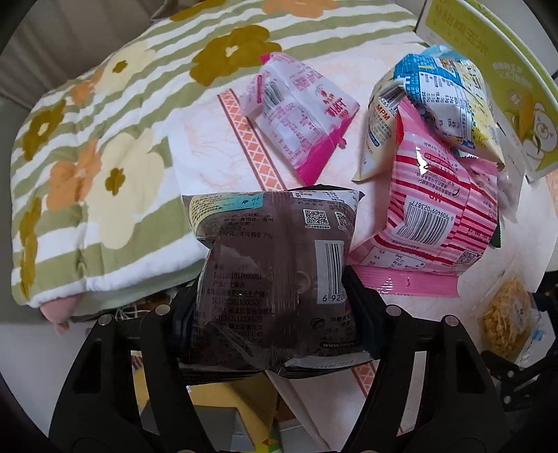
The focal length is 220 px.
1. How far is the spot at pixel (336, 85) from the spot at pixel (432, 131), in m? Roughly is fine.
0.11 metres
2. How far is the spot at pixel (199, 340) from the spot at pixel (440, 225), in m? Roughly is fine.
0.13 metres
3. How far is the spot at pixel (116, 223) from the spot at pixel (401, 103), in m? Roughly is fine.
0.50 metres
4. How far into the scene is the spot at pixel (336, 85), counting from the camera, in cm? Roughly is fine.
17 centimetres
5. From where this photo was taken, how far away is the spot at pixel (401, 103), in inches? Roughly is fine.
4 inches
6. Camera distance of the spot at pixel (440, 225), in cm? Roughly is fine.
9 centimetres
